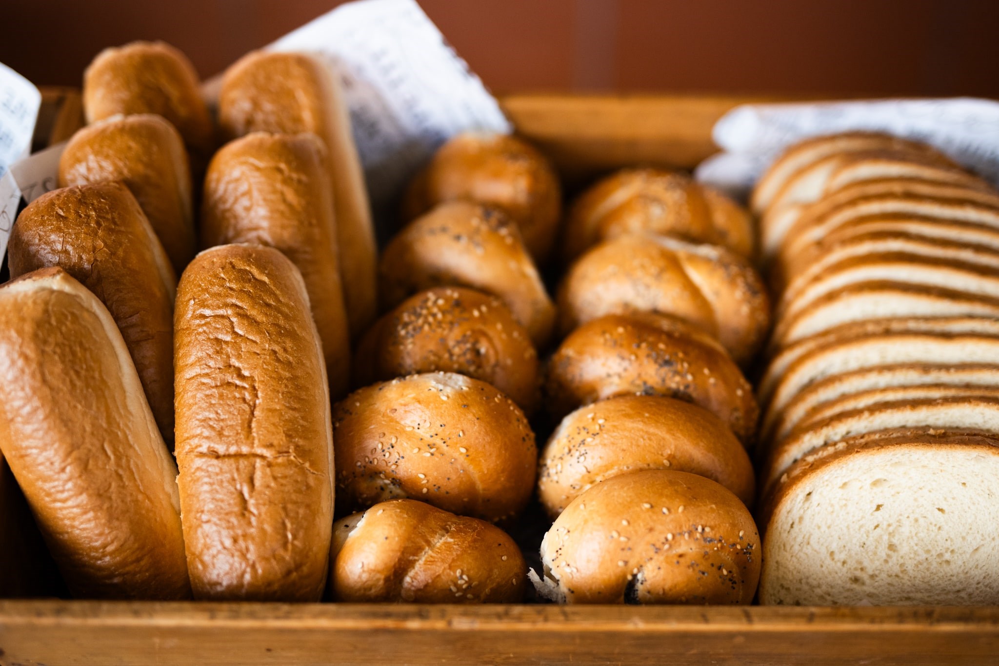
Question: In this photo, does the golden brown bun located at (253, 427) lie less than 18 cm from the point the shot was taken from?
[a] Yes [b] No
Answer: b

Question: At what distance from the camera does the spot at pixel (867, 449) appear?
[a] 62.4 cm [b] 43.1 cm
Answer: b

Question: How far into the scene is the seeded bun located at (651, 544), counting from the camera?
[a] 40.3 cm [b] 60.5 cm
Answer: a

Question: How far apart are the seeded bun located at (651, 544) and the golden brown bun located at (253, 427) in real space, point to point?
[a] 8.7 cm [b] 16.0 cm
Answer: b

